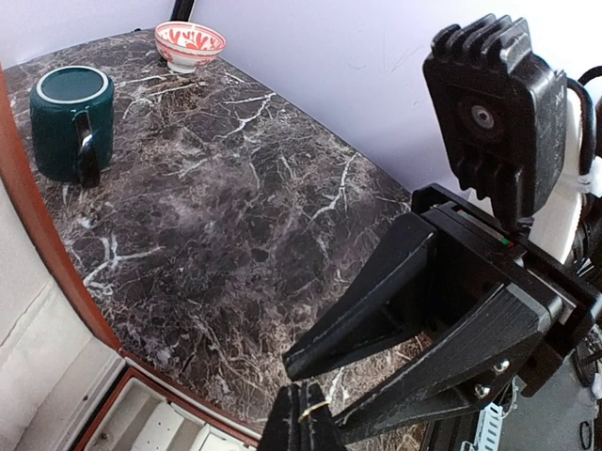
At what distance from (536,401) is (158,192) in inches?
23.14

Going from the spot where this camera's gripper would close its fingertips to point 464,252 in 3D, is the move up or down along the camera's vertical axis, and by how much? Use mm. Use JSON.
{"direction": "up", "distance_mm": 44}

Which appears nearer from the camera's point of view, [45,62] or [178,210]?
[178,210]

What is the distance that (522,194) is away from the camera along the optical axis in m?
0.074

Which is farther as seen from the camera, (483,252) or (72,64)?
(72,64)

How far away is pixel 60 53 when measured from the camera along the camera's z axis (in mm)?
364

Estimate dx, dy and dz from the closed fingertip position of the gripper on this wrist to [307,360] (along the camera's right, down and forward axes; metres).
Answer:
(0.003, -0.004, 0.022)

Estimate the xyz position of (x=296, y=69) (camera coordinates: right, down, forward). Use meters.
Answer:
(0.007, -0.298, 0.561)

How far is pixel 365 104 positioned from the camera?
539 mm

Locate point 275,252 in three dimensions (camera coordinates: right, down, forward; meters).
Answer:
(-0.018, 0.025, 0.321)

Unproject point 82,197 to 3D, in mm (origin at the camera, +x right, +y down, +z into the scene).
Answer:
(-199, -27, 259)

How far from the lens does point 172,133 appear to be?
1.184ft

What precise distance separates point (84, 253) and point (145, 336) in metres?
0.089

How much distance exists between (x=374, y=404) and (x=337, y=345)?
0.035m

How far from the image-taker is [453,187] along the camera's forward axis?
0.538m

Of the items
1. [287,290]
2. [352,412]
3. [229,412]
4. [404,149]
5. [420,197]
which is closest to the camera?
[352,412]

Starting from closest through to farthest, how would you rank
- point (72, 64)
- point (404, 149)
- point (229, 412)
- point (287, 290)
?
point (229, 412)
point (287, 290)
point (72, 64)
point (404, 149)

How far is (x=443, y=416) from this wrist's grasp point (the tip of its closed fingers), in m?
0.063

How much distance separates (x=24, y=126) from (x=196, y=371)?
0.328 meters

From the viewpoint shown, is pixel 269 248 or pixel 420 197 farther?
pixel 269 248

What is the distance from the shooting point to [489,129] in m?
0.070

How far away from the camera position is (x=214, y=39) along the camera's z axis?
1.518 feet

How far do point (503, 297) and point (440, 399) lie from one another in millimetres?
51

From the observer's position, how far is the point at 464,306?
12.5 centimetres

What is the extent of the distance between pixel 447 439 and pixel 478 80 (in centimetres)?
34.3

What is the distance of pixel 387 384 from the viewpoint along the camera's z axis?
8.9 cm

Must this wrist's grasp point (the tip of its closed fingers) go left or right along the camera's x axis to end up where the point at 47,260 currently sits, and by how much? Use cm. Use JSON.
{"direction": "left", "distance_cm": 10.0}
